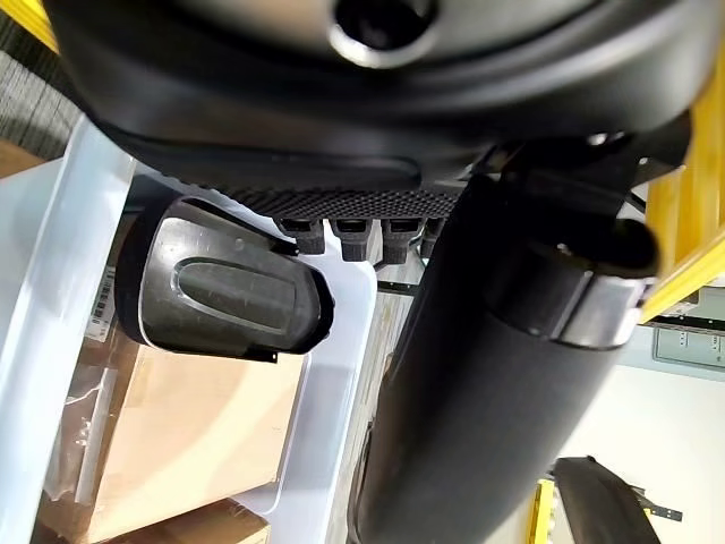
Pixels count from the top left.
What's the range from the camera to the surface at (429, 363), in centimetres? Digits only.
6.6
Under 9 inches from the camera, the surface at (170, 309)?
no
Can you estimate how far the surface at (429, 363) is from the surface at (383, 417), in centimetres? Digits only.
2.5
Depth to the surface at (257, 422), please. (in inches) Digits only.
17.6
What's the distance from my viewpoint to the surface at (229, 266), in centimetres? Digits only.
36.0
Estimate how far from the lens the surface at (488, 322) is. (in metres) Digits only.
0.057
